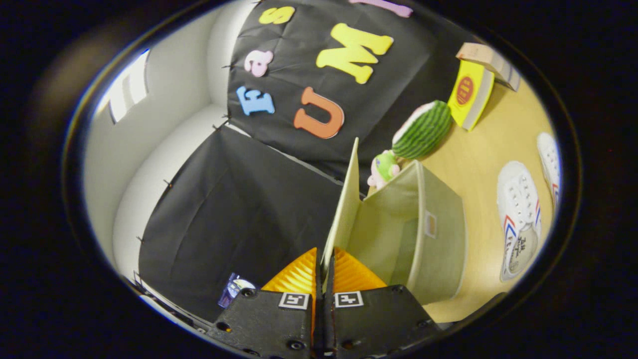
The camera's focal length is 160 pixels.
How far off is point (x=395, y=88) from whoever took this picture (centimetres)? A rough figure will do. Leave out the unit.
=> 55
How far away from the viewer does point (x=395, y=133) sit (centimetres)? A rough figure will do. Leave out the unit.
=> 73
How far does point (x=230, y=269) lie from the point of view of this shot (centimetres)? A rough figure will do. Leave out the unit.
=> 73
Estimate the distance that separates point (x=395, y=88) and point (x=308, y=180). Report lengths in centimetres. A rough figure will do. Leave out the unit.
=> 87
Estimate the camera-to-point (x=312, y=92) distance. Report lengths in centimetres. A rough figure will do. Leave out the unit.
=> 72
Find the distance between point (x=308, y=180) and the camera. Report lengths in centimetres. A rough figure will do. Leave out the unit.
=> 114
